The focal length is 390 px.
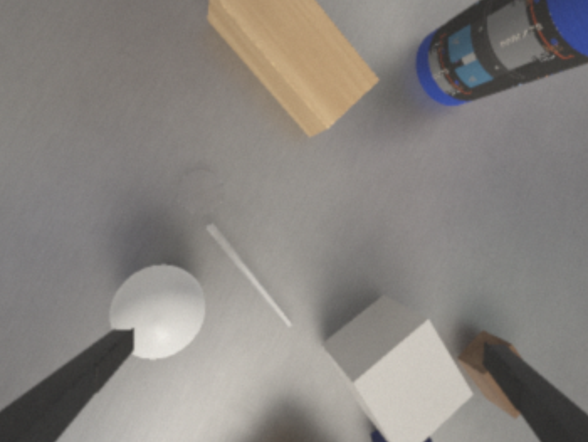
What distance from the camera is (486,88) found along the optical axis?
21.2 centimetres

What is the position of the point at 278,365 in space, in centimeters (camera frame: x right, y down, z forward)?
(-0.8, 8.2, 23.9)

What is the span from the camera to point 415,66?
24.7 cm

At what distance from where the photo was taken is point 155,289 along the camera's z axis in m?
0.182

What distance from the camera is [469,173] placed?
10.32 inches

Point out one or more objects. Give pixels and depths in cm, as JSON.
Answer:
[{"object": "ball", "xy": [158, 310], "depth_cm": 17.9}, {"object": "block", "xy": [399, 372], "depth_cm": 20.2}]

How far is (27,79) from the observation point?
19.6 centimetres

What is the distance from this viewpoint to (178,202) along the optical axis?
21.8cm

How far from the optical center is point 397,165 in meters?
0.248

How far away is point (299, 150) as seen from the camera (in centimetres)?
23.2

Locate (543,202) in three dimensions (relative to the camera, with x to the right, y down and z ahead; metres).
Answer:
(0.183, -0.014, 0.279)

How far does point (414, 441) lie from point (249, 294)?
11.2 centimetres
